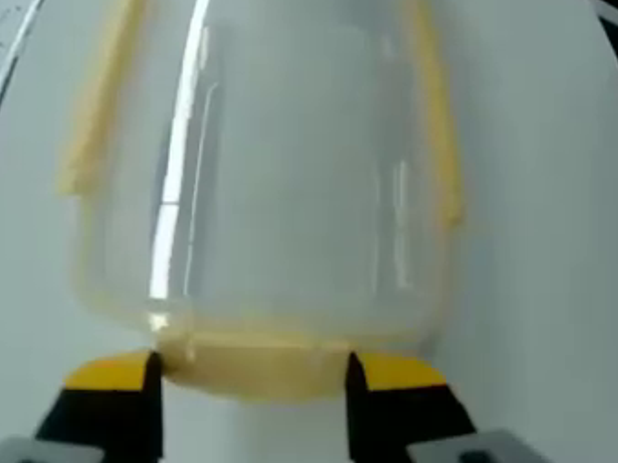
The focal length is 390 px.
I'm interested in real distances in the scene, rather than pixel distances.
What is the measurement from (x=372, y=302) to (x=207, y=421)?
110 mm

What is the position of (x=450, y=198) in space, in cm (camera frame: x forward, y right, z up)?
(22.7, 8.8, 1.8)

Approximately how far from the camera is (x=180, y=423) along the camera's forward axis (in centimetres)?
18.4

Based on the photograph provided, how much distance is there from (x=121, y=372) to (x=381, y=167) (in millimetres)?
182

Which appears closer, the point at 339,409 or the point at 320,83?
the point at 339,409

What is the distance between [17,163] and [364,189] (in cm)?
22.8

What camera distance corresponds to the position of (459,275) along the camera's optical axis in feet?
0.711

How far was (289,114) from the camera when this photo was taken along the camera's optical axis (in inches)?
9.04

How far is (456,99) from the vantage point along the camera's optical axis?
242mm

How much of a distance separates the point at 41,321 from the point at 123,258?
6.8 centimetres

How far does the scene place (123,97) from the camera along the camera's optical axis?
8.62 inches

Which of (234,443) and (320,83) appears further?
(320,83)

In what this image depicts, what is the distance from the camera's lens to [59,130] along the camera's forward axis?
0.686 feet

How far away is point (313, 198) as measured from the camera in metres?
0.219

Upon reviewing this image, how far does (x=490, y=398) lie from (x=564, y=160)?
0.572 ft

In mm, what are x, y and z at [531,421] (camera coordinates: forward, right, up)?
(202, 151, -130)

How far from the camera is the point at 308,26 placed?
24.6 centimetres

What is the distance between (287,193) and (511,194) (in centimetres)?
14.8

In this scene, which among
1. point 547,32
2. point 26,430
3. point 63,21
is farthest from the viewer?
point 547,32

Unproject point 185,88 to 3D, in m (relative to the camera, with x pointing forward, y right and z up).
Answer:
(0.226, -0.078, 0.091)

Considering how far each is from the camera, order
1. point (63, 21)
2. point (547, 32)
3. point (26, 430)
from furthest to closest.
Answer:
point (547, 32)
point (63, 21)
point (26, 430)

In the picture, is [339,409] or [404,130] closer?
[339,409]

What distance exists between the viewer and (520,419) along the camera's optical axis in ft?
0.661
